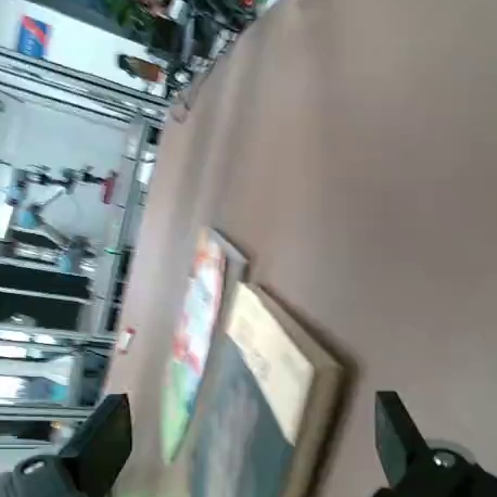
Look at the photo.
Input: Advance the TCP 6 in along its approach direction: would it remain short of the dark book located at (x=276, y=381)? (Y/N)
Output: N
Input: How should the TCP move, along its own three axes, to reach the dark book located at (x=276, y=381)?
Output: right 0.2 in, down 2.0 in, forward 4.8 in
